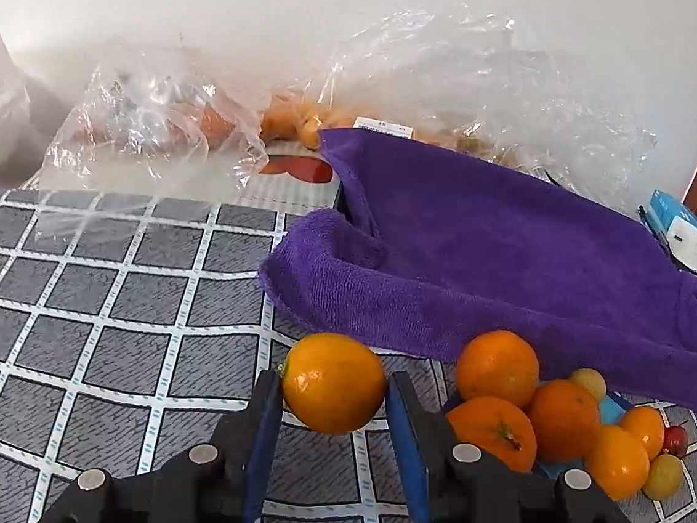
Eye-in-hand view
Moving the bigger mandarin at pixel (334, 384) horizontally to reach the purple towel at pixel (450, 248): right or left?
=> right
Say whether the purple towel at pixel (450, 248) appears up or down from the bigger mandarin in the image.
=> up
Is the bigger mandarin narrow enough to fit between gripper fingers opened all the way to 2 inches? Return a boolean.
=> true
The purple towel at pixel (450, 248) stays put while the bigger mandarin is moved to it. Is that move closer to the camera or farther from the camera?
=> farther
